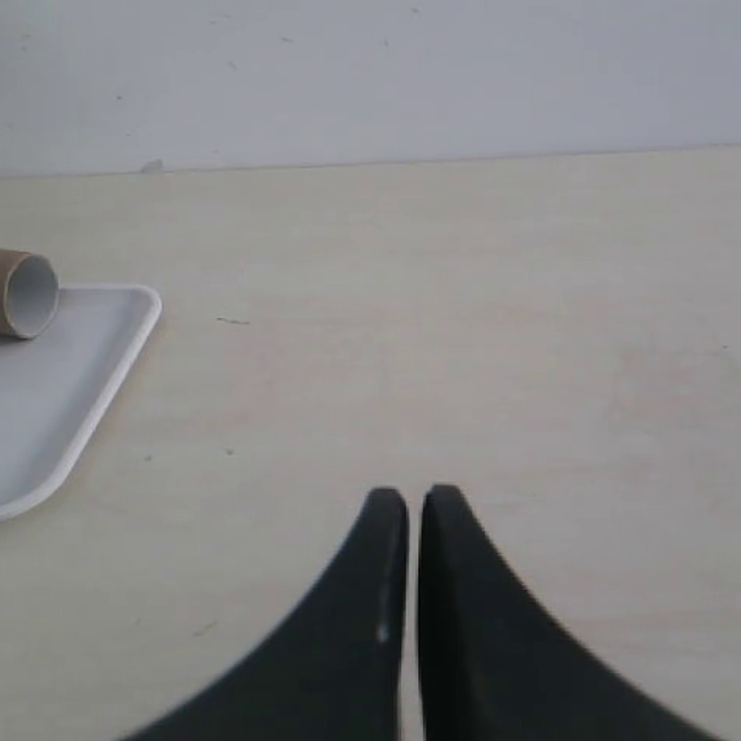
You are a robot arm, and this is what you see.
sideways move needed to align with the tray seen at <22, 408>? left by 21.1cm
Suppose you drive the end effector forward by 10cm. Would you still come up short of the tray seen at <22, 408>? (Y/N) Y
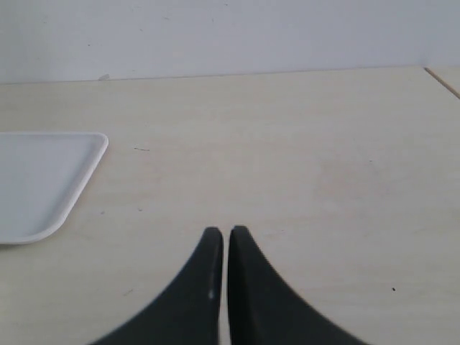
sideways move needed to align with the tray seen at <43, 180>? left by 21.9cm
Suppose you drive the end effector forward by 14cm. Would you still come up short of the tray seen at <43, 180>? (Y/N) Y
